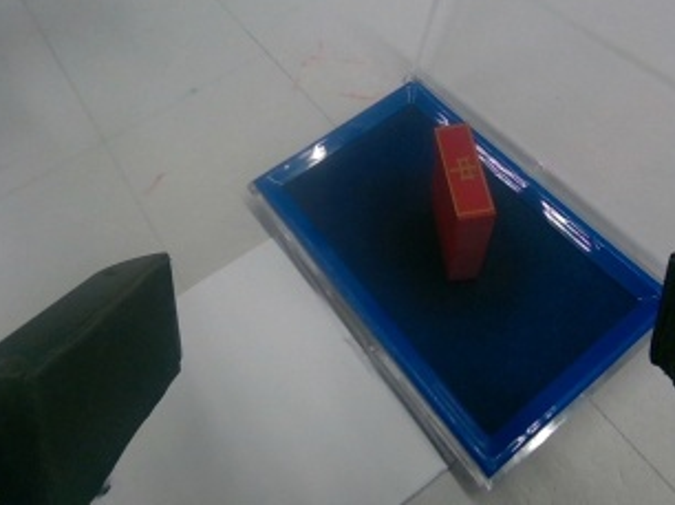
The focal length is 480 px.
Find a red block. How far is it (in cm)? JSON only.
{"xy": [462, 201], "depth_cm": 12.8}
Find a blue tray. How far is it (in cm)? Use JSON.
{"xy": [389, 340], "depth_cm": 15.5}
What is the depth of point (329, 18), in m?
0.256
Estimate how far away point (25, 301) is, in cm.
19.3
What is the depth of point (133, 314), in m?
0.076
